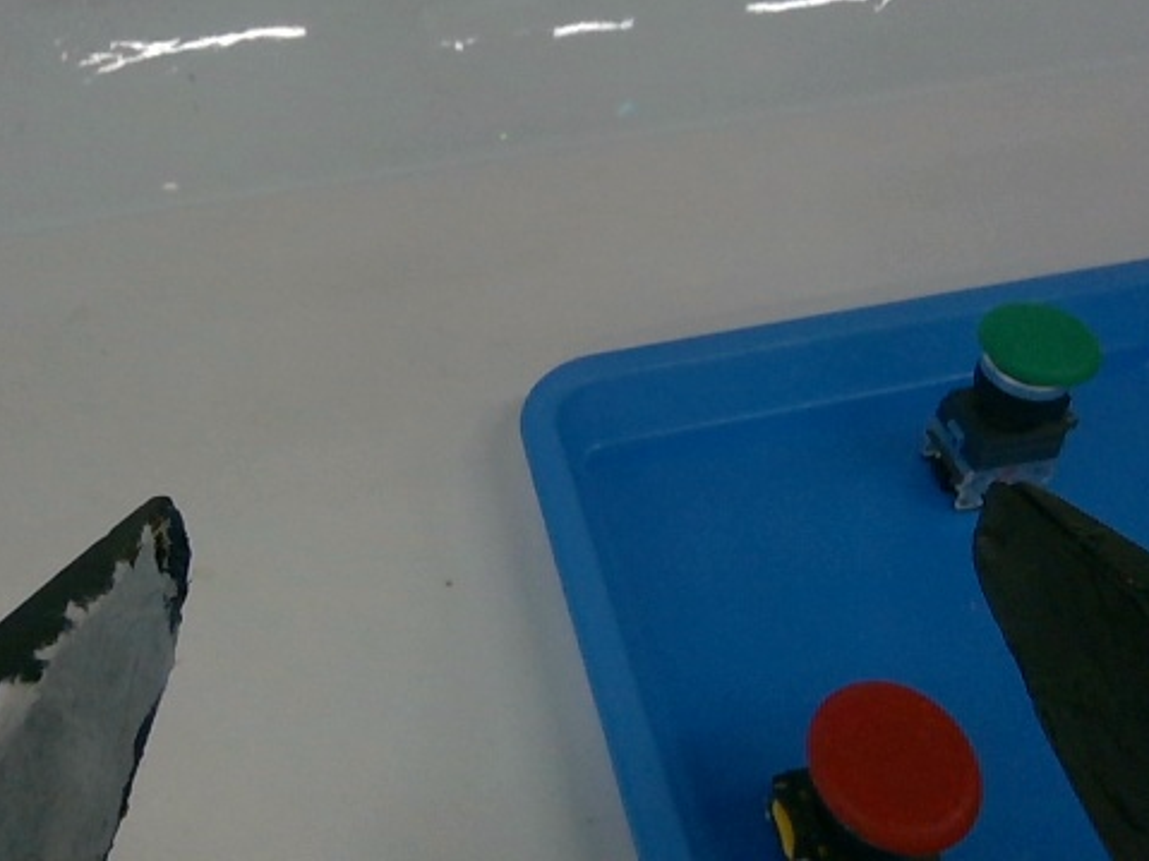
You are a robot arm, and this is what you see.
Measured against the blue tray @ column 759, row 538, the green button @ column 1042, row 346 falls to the right in the image.
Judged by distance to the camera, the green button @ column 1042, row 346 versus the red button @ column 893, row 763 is farther.
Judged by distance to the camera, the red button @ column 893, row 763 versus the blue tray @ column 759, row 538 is closer.
